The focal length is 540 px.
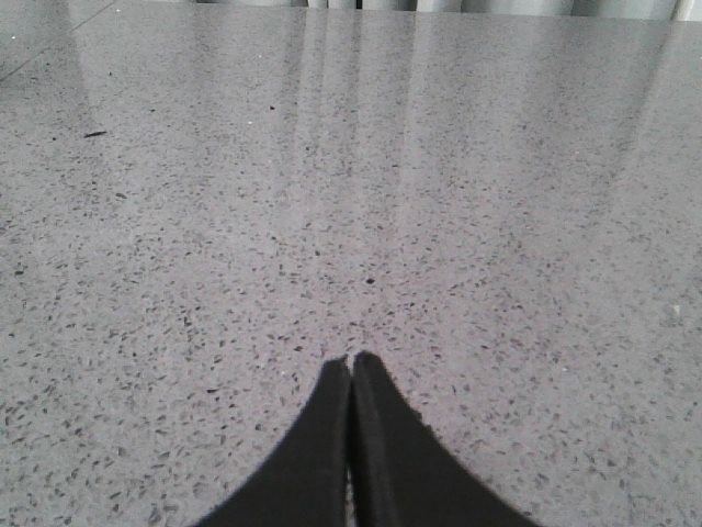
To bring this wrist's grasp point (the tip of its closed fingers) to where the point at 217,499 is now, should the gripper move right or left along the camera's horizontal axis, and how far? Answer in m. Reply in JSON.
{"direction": "left", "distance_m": 0.036}

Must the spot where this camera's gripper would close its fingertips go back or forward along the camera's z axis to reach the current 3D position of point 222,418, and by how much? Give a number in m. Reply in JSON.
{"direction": "forward", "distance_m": 0.042}

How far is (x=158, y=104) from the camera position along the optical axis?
0.340m

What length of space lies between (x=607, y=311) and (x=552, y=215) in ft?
0.213

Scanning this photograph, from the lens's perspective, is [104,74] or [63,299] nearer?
[63,299]

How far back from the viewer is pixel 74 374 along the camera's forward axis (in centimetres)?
17.0

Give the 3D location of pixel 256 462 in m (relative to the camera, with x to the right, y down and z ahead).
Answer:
(-0.027, 0.058, 0.149)

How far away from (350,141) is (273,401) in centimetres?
18.4

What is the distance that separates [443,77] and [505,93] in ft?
0.161

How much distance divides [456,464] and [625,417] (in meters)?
0.117

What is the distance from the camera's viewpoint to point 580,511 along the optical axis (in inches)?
5.60

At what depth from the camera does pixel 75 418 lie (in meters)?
0.157

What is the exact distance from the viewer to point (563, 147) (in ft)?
1.037

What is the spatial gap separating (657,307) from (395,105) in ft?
0.690

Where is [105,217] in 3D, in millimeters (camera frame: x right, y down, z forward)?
(-110, -15, 239)

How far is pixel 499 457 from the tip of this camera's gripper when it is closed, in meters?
0.060

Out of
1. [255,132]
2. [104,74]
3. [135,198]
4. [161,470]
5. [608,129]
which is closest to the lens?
[161,470]

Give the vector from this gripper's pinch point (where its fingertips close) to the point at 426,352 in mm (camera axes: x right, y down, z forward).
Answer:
(24, 3, 66)

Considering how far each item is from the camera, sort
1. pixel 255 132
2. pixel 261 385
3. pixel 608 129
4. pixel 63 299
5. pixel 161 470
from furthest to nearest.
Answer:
pixel 608 129 → pixel 255 132 → pixel 63 299 → pixel 261 385 → pixel 161 470

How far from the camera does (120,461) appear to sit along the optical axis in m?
0.148

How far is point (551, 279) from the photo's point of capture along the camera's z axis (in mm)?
218

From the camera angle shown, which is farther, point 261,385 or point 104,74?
point 104,74

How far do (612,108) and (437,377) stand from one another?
28.1 cm

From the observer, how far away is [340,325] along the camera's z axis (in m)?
0.192

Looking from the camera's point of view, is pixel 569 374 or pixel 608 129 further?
pixel 608 129

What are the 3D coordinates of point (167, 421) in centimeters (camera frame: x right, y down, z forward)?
(-5.5, 4.9, 15.8)

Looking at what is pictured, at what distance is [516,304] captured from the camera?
205 mm
